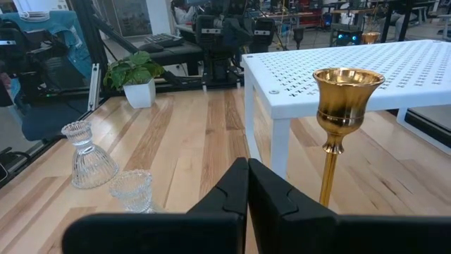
### What advance is still needed to bring the fingertips level with the gold holder at (348, 85)? Report lengths in centimetres. Spell it out.
two centimetres

### Before approaching the white perforated board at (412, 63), how far must I move horizontally and vertically to be lined up? Report lengths in centimetres. Spell it out.
twenty-one centimetres to the right and three centimetres up

### the depth at the white perforated board? Report lengths in centimetres. Spell it out.
twenty-seven centimetres

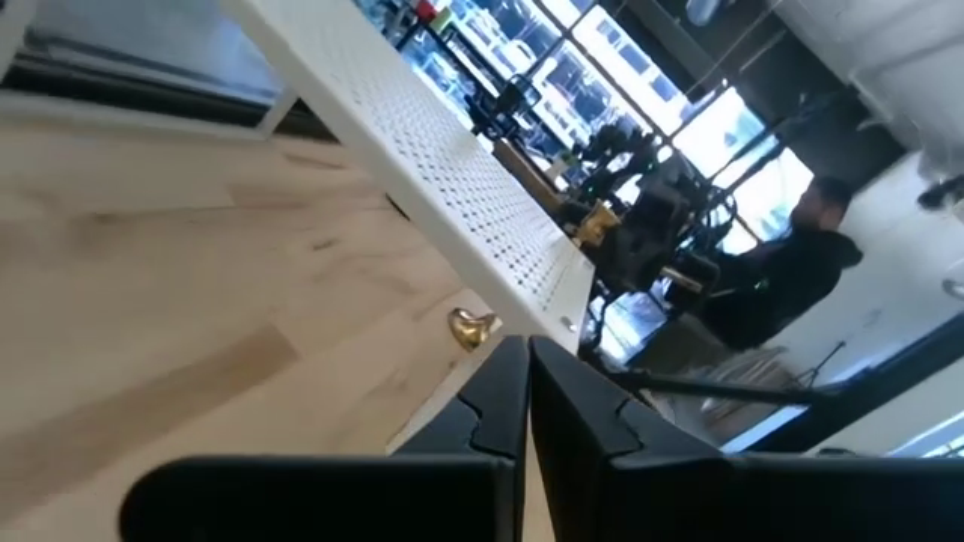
### What advance is still needed to bring the fingertips level with the gold holder at (470, 325)? Report lengths in centimetres. Spell it out.
thirty-nine centimetres

### Before approaching the white perforated board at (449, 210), how far must I move horizontally and vertically to be lined up? Report lengths in centimetres. Spell it out.
three centimetres to the left and one centimetre up

### the depth at the white perforated board? Report lengths in centimetres. Spell it out.
twenty-one centimetres

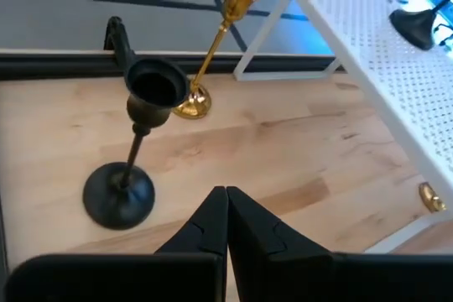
### What advance is still needed to bring the fingertips level with the gold candlestick at (194, 108)? Report lengths in centimetres. Spell it out.
twenty-five centimetres

### Before approaching the white perforated board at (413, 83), how far must I move horizontally and vertically to be lined up? Report lengths in centimetres. Spell it out.
twenty-one centimetres to the right and three centimetres up

### the depth at the white perforated board? Report lengths in centimetres. Spell it out.
twenty-eight centimetres

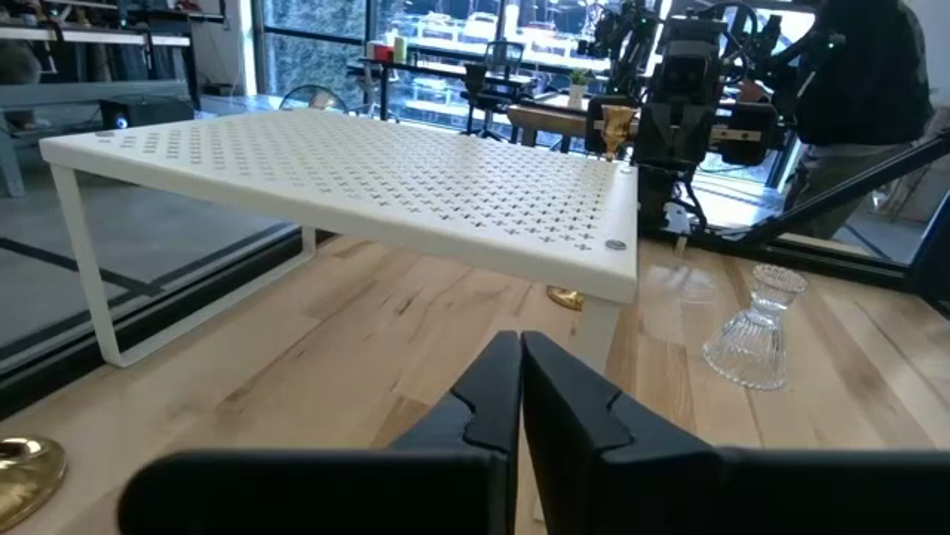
### What advance is still needed to bring the fingertips level with the gold holder at (31, 454)? Report lengths in centimetres. Spell it out.
eleven centimetres

### Before approaching the gold holder at (31, 454), how far must I move horizontally and vertically to be lined up? Report lengths in centimetres. Spell it out.
twenty-five centimetres to the left and twelve centimetres down

### the depth at the white perforated board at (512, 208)? Report lengths in centimetres. Spell it out.
twenty-six centimetres

